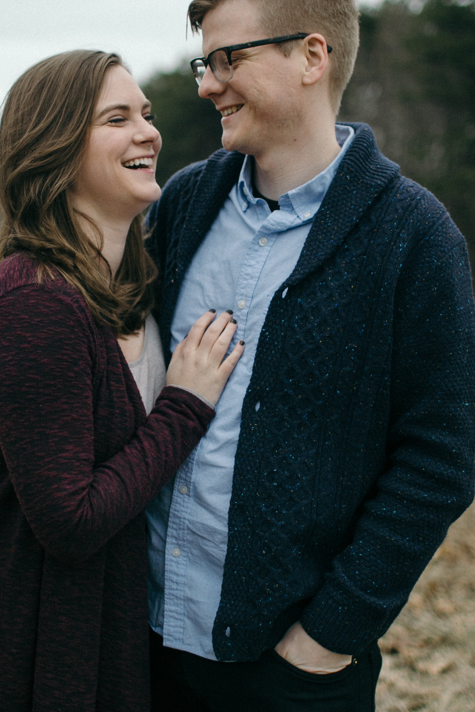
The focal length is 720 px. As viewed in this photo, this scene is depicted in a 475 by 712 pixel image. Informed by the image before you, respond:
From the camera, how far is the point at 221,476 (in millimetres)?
1600

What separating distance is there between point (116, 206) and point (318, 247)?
502 millimetres

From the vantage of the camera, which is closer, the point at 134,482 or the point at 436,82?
the point at 134,482

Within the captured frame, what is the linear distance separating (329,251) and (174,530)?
2.37 ft

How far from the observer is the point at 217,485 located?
1.60m

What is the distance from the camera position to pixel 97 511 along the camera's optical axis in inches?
53.6

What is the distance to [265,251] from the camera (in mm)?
1666

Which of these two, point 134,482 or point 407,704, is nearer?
point 134,482

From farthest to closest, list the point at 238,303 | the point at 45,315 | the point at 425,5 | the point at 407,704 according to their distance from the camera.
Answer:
1. the point at 425,5
2. the point at 407,704
3. the point at 238,303
4. the point at 45,315

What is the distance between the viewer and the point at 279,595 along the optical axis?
149cm

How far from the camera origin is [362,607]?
57.8 inches

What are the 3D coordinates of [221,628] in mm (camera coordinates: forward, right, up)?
(1534, -36, -576)

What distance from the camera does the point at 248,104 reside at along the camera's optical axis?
165 cm

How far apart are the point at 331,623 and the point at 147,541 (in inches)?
19.4

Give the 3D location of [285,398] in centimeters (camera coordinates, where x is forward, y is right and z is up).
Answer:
(153, 10, -9)

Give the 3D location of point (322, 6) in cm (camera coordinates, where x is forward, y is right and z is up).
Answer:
(167, 20, 82)

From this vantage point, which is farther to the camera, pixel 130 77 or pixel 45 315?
pixel 130 77

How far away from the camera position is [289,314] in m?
1.53

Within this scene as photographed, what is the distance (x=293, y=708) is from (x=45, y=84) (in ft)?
4.80

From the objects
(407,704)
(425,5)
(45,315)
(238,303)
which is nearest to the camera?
(45,315)

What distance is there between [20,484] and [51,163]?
2.34ft

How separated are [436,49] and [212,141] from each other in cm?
961

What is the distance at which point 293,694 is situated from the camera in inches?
59.1
